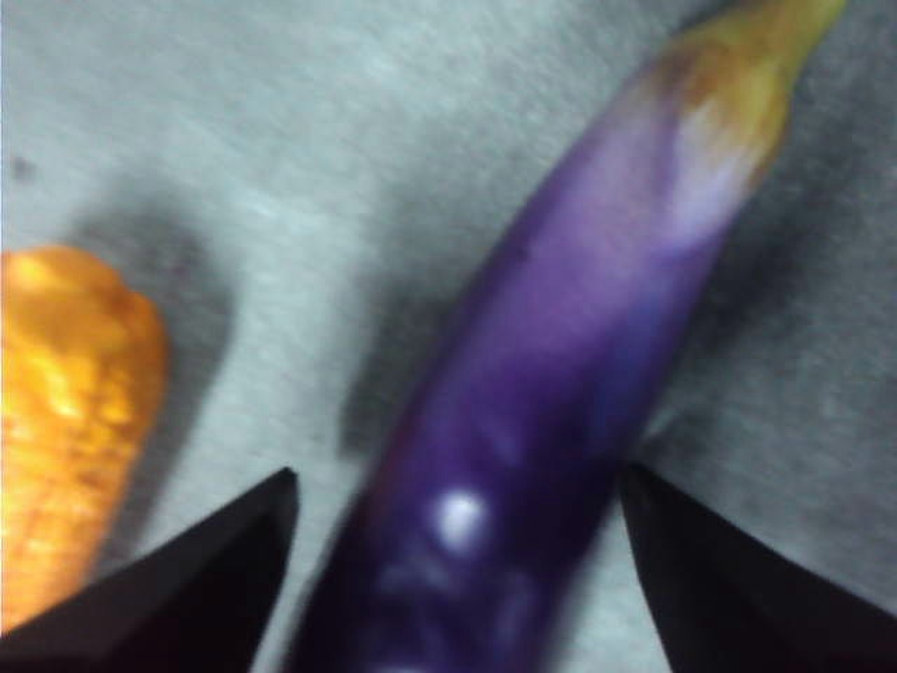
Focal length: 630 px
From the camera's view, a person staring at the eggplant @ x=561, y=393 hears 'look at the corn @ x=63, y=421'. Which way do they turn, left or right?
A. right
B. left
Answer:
B
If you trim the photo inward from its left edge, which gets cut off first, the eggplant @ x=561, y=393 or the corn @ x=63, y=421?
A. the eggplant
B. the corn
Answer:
B
